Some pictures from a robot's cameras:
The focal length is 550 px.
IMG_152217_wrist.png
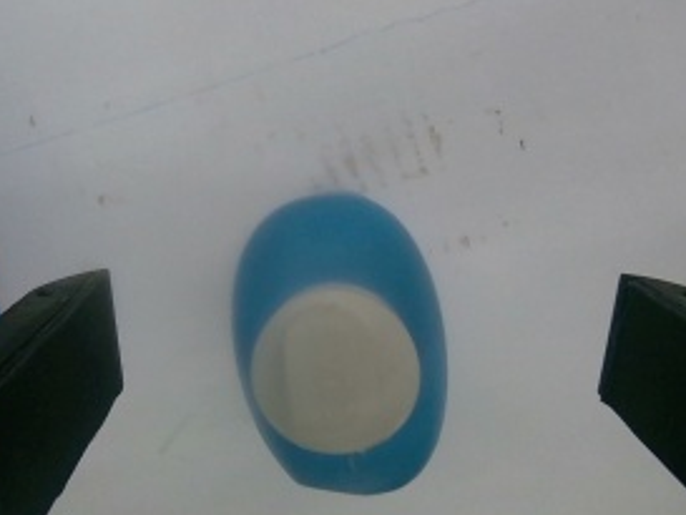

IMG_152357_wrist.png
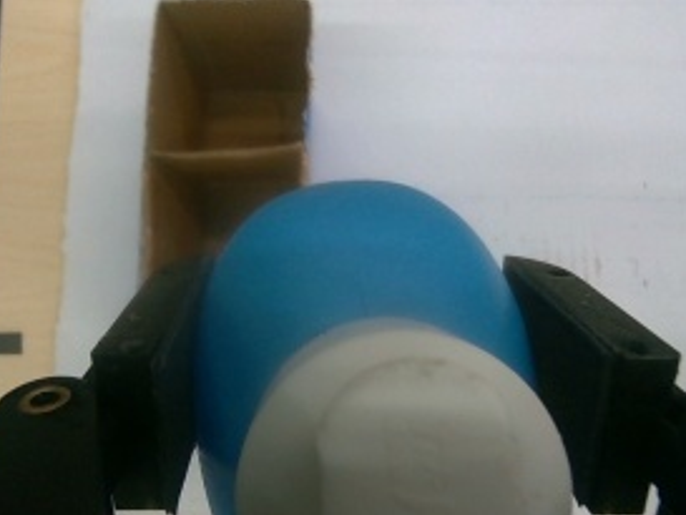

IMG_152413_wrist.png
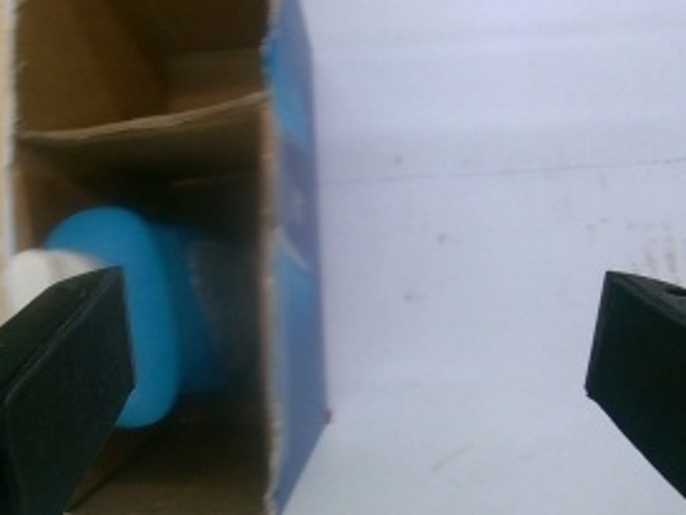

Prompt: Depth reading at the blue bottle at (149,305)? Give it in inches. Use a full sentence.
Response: The distance from the camera to the blue bottle at (149,305) is 8.0 in.

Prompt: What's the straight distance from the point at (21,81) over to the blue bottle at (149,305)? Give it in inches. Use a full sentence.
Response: The direct distance between the point at (21,81) and the blue bottle at (149,305) works out to 3.9 in.

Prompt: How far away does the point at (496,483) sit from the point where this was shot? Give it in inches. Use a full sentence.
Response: In this image, the depth of the point at (496,483) is roughly 13.1 in.

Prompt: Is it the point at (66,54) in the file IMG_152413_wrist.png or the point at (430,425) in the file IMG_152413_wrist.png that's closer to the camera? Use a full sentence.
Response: Depth-wise, of the point at (66,54) in the file IMG_152413_wrist.png and the point at (430,425) in the file IMG_152413_wrist.png, the nearer is the point at (66,54) in the file IMG_152413_wrist.png.

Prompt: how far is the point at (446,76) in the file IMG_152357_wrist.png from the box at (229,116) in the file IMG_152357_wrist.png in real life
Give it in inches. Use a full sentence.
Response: The vector from the box at (229,116) in the file IMG_152357_wrist.png to the point at (446,76) in the file IMG_152357_wrist.png has a length of 7.8 in.

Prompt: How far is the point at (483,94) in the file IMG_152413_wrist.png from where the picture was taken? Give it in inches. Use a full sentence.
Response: The scene depth at the point at (483,94) in the file IMG_152413_wrist.png is 13.5 in.

